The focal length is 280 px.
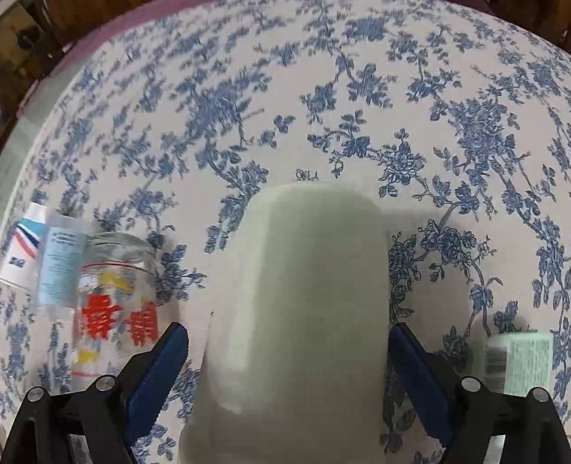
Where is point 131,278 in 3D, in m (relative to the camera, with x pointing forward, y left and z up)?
(0.142, 0.090, -0.026)

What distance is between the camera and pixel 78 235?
173mm

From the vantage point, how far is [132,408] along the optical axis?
5.7cm

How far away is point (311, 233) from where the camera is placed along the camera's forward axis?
0.351ft

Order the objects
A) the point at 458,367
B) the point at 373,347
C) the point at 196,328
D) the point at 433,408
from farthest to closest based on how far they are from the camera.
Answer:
the point at 196,328
the point at 458,367
the point at 373,347
the point at 433,408

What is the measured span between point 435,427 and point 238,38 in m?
0.37

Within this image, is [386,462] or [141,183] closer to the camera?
[386,462]

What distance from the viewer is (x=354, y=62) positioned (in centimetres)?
21.7

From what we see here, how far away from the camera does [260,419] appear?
3.19 inches

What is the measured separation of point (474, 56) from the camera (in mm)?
200

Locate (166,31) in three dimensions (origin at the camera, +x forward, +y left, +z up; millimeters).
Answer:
(335, 193, 333)

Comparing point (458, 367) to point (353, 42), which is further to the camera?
point (353, 42)

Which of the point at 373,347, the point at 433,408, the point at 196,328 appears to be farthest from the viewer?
the point at 196,328

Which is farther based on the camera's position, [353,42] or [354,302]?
[353,42]

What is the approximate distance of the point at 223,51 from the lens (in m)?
0.27

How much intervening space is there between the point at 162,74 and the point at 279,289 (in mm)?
317

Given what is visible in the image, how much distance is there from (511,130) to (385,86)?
11.9 cm

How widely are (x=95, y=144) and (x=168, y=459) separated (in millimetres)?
331

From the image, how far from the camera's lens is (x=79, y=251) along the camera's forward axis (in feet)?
0.56

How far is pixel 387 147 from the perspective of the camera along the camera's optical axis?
0.18m

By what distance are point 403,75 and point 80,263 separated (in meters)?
0.31

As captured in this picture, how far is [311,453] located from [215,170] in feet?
0.62

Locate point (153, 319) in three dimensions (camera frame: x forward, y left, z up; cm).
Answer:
(15.0, 8.1, -5.2)
